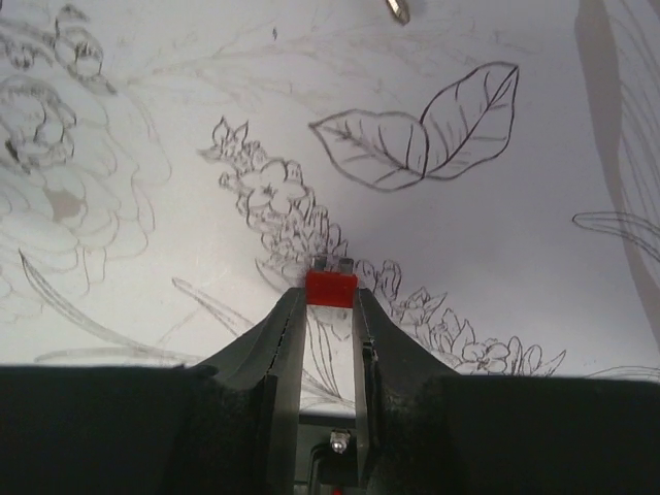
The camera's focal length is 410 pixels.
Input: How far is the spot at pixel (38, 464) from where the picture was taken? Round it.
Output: 3 cm
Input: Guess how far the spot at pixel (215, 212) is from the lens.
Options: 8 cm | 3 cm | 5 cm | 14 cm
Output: 14 cm
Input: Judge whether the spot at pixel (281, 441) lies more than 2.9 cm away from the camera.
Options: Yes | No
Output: Yes
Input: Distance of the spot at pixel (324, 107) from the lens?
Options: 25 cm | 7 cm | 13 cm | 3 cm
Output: 13 cm
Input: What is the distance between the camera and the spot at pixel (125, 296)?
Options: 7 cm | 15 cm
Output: 15 cm
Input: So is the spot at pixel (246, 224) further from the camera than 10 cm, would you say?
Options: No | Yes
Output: Yes
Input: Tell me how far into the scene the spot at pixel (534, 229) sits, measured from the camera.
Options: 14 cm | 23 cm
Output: 14 cm
